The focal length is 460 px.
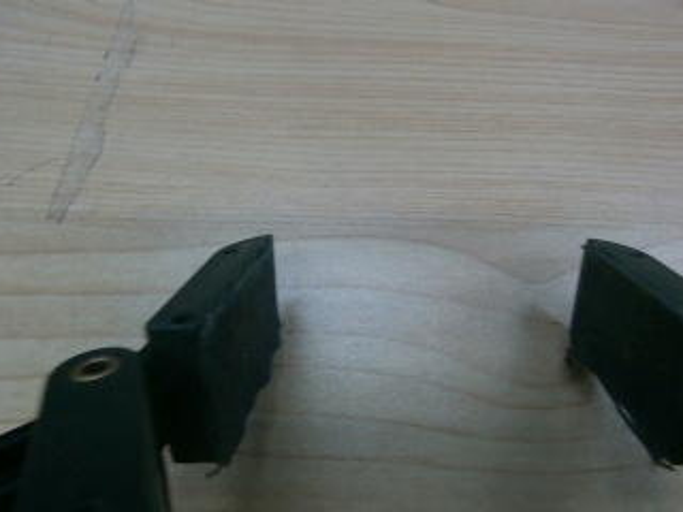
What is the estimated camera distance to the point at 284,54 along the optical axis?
0.496 ft

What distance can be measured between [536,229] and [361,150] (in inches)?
2.04

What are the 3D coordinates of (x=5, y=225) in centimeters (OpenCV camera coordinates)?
(-8.6, -0.8, 12.7)

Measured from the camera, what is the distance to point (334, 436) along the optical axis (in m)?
0.095

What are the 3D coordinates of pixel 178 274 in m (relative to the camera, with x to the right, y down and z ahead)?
(-0.039, 0.004, 0.116)

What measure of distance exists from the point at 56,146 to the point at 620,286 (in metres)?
0.148

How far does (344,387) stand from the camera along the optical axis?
0.099 m

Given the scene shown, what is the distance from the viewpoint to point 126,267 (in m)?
0.118

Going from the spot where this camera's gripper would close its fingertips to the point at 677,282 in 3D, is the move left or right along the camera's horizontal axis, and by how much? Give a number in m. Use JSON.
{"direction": "right", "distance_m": 0.032}

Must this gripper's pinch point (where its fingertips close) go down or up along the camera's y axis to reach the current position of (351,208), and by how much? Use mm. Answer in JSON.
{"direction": "up", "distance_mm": 20}

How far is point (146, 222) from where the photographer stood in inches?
4.87

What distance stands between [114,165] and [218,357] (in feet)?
0.291

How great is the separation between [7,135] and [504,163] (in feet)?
0.467

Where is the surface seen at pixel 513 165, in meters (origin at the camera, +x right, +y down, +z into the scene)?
(0.047, -0.025, 0.123)

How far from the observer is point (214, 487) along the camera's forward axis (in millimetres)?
93

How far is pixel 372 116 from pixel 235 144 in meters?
0.040

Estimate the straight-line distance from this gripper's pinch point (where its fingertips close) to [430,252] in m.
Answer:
0.009

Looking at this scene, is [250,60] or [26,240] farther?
[250,60]

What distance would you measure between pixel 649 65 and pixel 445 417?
12.9cm

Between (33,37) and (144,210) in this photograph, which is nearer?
(144,210)

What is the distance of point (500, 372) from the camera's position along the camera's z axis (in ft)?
0.320

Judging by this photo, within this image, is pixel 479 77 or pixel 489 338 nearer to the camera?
pixel 489 338

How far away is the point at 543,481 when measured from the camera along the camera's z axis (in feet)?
0.285

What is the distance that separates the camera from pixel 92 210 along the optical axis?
12.7cm

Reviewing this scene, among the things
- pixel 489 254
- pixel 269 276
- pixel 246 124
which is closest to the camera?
pixel 269 276

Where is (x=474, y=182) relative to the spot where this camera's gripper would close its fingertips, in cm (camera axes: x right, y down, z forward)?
(1.6, -2.7, 1.0)

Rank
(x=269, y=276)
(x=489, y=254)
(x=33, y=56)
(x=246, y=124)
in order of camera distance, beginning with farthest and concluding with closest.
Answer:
(x=33, y=56), (x=246, y=124), (x=489, y=254), (x=269, y=276)
